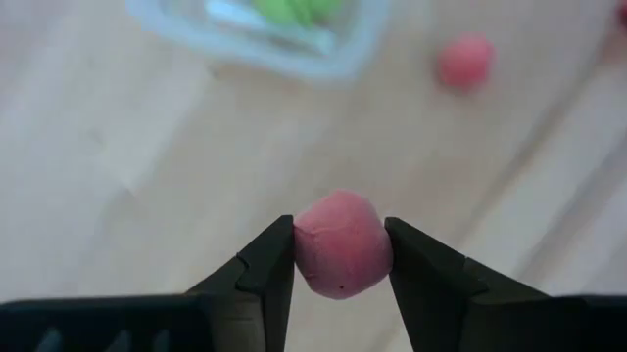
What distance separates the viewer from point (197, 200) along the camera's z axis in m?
0.202

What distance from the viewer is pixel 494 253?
0.684ft

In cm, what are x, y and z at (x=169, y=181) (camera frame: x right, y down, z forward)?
(-9.3, 0.1, 20.1)

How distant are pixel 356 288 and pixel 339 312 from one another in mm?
129

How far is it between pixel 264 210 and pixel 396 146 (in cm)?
9.4

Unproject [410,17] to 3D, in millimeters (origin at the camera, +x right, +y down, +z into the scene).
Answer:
(60, -102, 198)

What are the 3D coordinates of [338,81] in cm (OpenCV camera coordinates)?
(1.4, -6.2, 19.9)

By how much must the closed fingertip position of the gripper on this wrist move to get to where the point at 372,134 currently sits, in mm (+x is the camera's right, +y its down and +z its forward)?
(26, -48, 92)

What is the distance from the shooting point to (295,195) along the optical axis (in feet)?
0.666

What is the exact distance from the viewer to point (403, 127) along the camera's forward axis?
0.663 ft

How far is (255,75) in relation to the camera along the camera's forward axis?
198 millimetres

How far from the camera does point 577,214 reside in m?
0.208

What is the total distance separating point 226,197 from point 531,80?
209mm

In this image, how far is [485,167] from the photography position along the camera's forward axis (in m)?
0.205

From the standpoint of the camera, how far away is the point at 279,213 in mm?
204

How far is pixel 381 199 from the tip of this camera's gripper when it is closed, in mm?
100

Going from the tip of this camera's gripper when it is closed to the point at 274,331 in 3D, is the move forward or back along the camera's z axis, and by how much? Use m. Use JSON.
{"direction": "back", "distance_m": 0.043}

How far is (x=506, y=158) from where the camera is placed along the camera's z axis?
205 mm

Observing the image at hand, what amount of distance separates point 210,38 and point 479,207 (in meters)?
0.203

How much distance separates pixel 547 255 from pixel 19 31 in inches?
14.37

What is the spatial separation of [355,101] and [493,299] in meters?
0.161

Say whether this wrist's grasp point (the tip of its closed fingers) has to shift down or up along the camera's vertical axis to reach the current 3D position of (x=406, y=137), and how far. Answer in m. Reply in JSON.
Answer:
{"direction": "up", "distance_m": 0.046}
